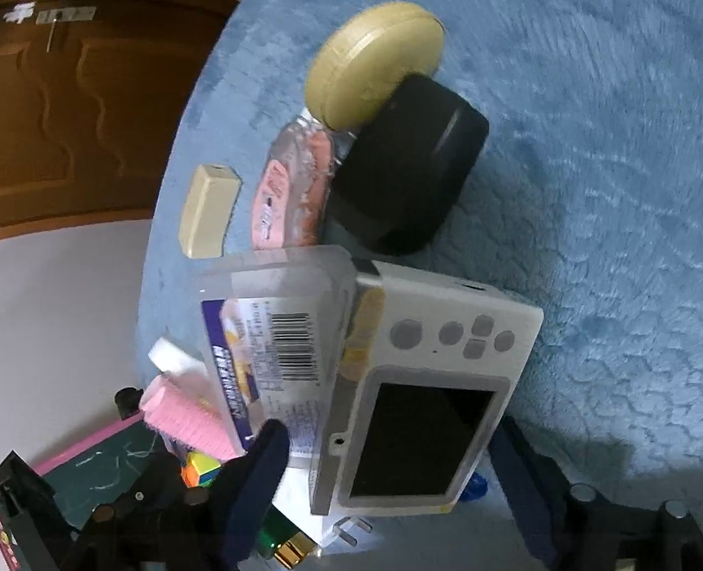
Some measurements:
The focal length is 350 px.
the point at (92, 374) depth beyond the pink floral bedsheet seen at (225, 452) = pink floral bedsheet not visible
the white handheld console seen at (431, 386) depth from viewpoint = 8.8 cm
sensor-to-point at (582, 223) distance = 8.5 cm
